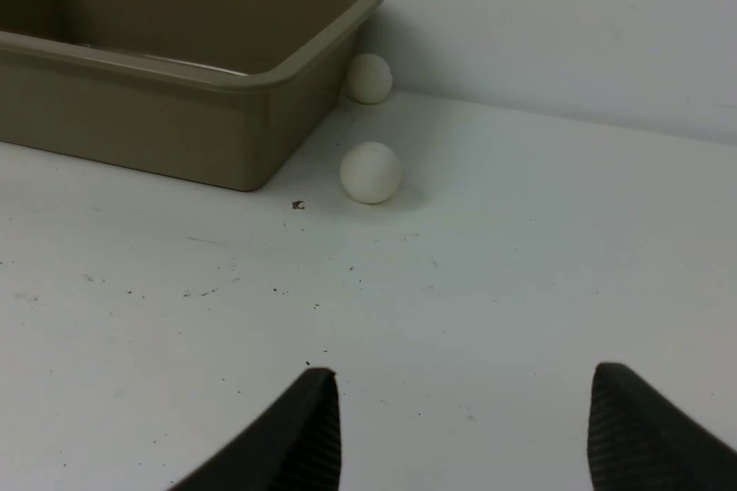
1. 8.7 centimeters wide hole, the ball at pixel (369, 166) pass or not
yep
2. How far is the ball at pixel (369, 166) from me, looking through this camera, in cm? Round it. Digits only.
41
